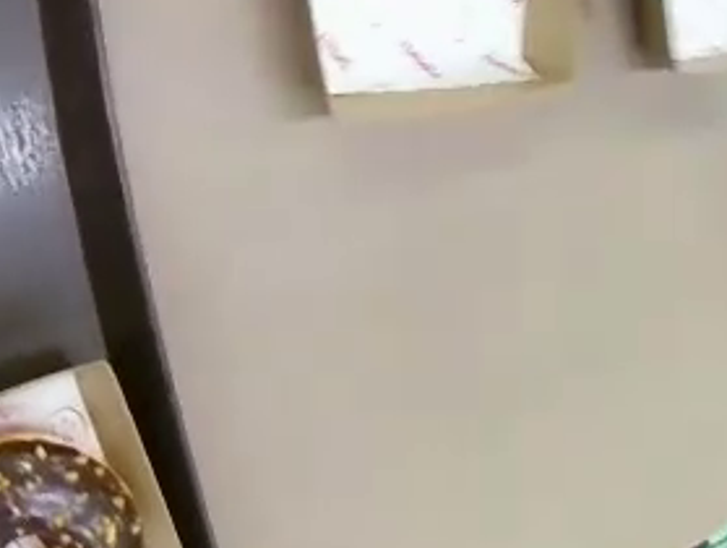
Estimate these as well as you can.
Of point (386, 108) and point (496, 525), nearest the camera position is point (386, 108).
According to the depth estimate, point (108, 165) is 34 cm from the camera.
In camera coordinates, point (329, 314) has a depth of 42 cm.
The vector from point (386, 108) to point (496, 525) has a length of 23 cm.
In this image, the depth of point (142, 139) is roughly 37 cm.
